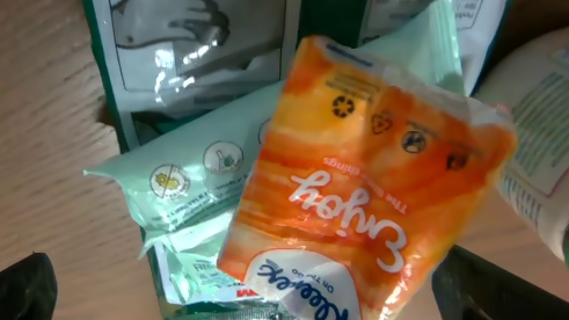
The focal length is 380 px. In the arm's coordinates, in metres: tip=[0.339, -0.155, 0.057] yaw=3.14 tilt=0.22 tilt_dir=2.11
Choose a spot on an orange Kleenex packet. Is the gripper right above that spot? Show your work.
Orange Kleenex packet: at (367, 193)
Where the gripper would land: (232, 258)
Error right in the image: about 0.033 m
Error up in the image: about 0.022 m
Image right, in the arm's axes = (cos(yaw), sin(yaw)) = (cos(3.14), sin(3.14)) = (-1.000, 0.002)
Image up, in the arm's axes = (-sin(yaw), cos(yaw)) = (-0.002, -1.000)
Move = error right * image right + error up * image up = 0.033 * (-1.000, 0.002) + 0.022 * (-0.002, -1.000) = (-0.033, -0.022) m
Target = tip + move = (0.339, -0.155) + (-0.033, -0.022) = (0.306, -0.177) m
Distance to move = sqrt((-0.033)^2 + (-0.022)^2) = 0.040 m
Lined up (within 0.02 m)? 0.040 >= 0.02, so no
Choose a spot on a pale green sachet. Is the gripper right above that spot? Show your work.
Pale green sachet: at (205, 169)
Where the gripper would land: (232, 258)
Error right in the image: about -0.005 m
Error up in the image: about 0.007 m
Image right, in the arm's axes = (cos(yaw), sin(yaw)) = (cos(3.14), sin(3.14)) = (-1.000, 0.002)
Image up, in the arm's axes = (-sin(yaw), cos(yaw)) = (-0.002, -1.000)
Move = error right * image right + error up * image up = -0.005 * (-1.000, 0.002) + 0.007 * (-0.002, -1.000) = (0.005, -0.007) m
Target = tip + move = (0.339, -0.155) + (0.005, -0.007) = (0.344, -0.162) m
Distance to move = sqrt(0.005^2 + (-0.007)^2) = 0.009 m
Lined up (within 0.02 m)? 0.009 < 0.02, so yes
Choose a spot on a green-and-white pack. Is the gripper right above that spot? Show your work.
Green-and-white pack: at (194, 7)
Where the gripper would land: (232, 258)
Error right in the image: about -0.006 m
Error up in the image: about 0.053 m
Image right, in the arm's axes = (cos(yaw), sin(yaw)) = (cos(3.14), sin(3.14)) = (-1.000, 0.002)
Image up, in the arm's axes = (-sin(yaw), cos(yaw)) = (-0.002, -1.000)
Move = error right * image right + error up * image up = -0.006 * (-1.000, 0.002) + 0.053 * (-0.002, -1.000) = (0.006, -0.053) m
Target = tip + move = (0.339, -0.155) + (0.006, -0.053) = (0.345, -0.208) m
Distance to move = sqrt(0.006^2 + (-0.053)^2) = 0.053 m
Lined up (within 0.02 m)? 0.053 >= 0.02, so no
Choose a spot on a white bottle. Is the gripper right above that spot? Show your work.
White bottle: at (553, 111)
Where the gripper would land: (232, 258)
Error right in the image: about 0.101 m
Error up in the image: about 0.026 m
Image right, in the arm's axes = (cos(yaw), sin(yaw)) = (cos(3.14), sin(3.14)) = (-1.000, 0.002)
Image up, in the arm's axes = (-sin(yaw), cos(yaw)) = (-0.002, -1.000)
Move = error right * image right + error up * image up = 0.101 * (-1.000, 0.002) + 0.026 * (-0.002, -1.000) = (-0.101, -0.026) m
Target = tip + move = (0.339, -0.155) + (-0.101, -0.026) = (0.238, -0.181) m
Distance to move = sqrt((-0.101)^2 + (-0.026)^2) = 0.104 m
Lined up (within 0.02 m)? 0.104 >= 0.02, so no
